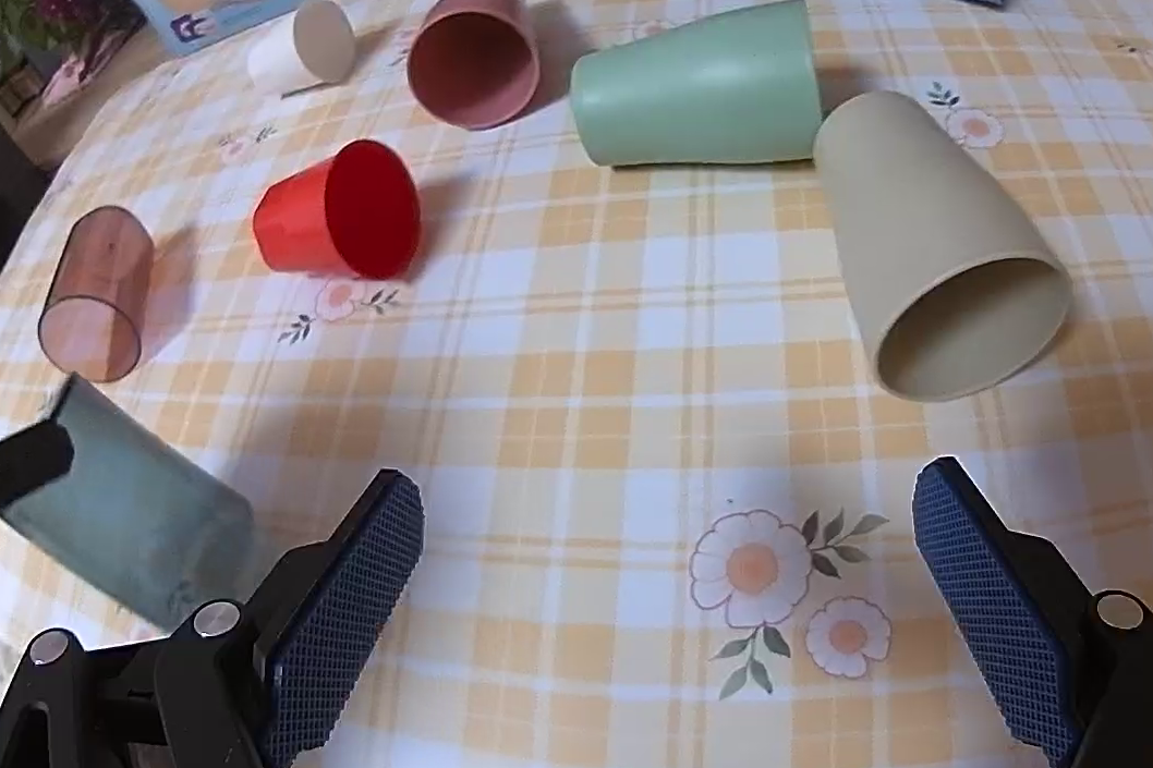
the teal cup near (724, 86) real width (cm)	6.1
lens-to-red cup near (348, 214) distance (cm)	27.5
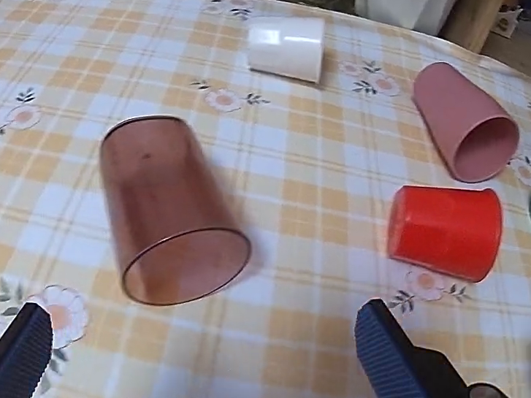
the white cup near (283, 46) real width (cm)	6.6
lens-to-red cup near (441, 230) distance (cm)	24.9
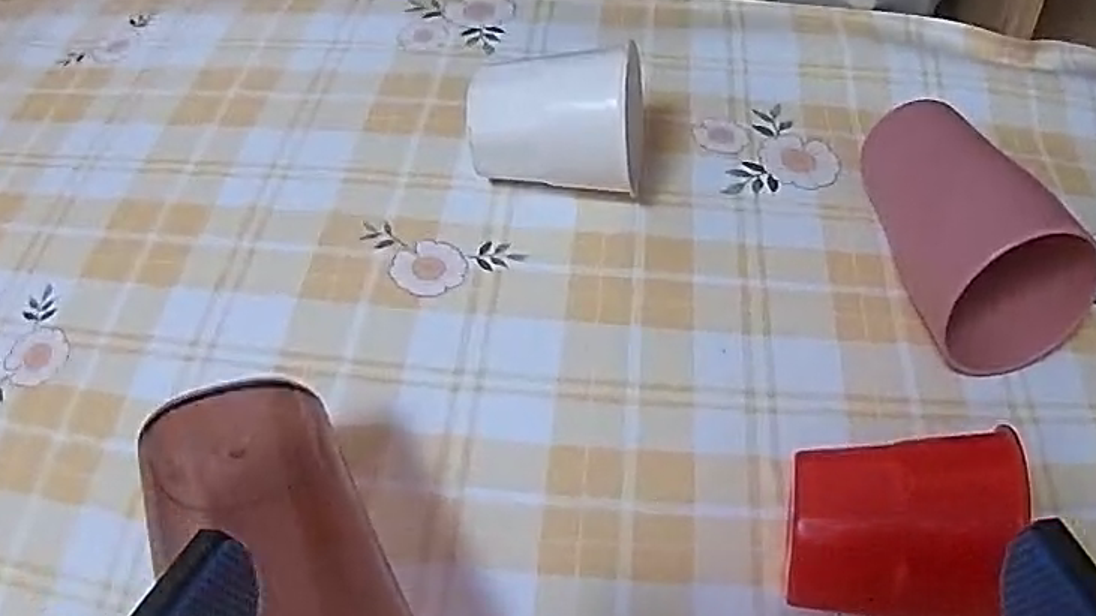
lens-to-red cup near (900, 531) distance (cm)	23.9
